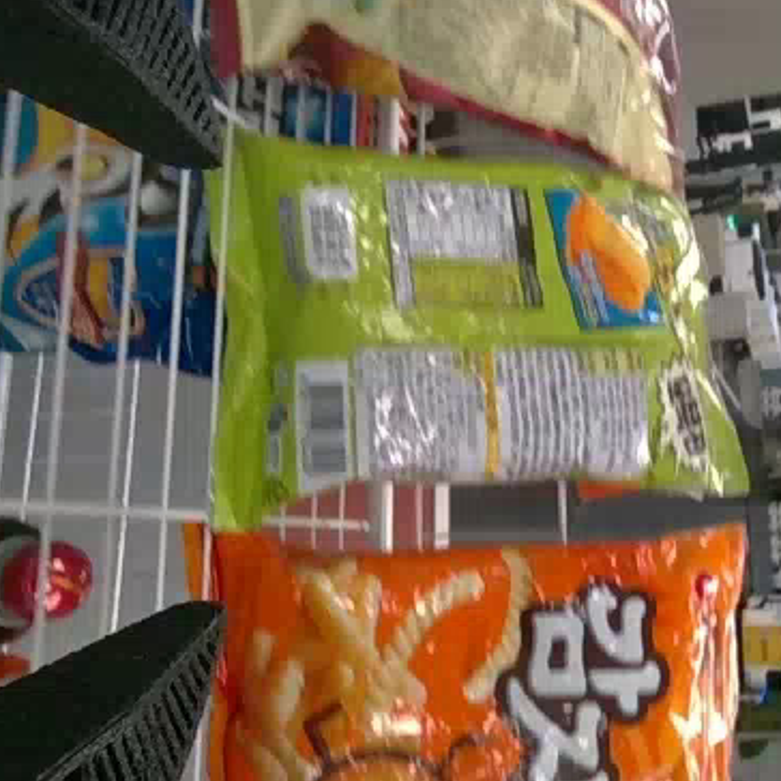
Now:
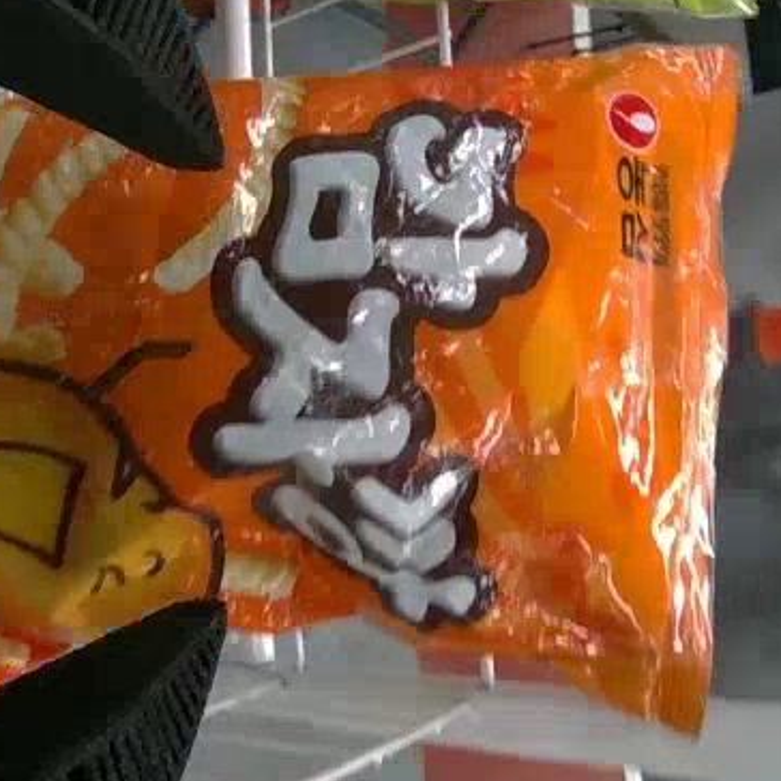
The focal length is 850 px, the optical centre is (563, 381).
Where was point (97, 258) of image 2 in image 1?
[432, 682]
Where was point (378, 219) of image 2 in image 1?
[585, 658]
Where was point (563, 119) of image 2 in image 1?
[673, 590]
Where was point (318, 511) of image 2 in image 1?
out of view
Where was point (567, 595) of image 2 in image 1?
out of view
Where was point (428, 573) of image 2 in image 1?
out of view
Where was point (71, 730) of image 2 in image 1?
on the gripper
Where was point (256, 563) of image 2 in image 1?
out of view
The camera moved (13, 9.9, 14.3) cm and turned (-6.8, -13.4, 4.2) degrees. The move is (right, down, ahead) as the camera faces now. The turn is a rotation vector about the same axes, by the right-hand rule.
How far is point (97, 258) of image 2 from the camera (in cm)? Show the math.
In image 1: (432, 682)
Lens distortion: small
With the camera's turn undone = (432, 682) rotated by (6.8, 13.4, -4.2) degrees = (651, 572)
Disparity in x = 651 - 97 = 554 px
Pixels from centre = 651 - 563 = 88 px
Depth = (focal length × move right - pixels from centre × move ahead) / disparity = (850 × 13 - 88 × 14.3) / 554 = (11050 - 1258.4) / 554 = 9791.6 / 554 = 17.7 cm
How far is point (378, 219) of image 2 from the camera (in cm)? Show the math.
In image 1: (585, 658)
Lens distortion: small
With the camera's turn undone = (585, 658) rotated by (6.8, 13.4, -4.2) degrees = (802, 548)
Disparity in x = 802 - 378 = 424 px
Pixels from centre = 802 - 563 = 239 px
Depth = (focal length × move right - pixels from centre × move ahead) / disparity = (850 × 13 - 239 × 14.3) / 424 = (11050 - 3417.7) / 424 = 7632.3 / 424 = 18.0 cm
